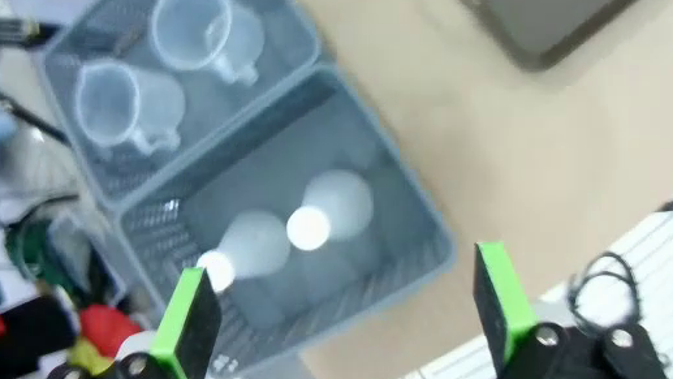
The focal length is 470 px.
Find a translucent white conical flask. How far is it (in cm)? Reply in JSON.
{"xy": [253, 250], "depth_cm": 48.4}
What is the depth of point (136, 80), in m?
0.501
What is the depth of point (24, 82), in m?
1.870
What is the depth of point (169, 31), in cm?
52.2
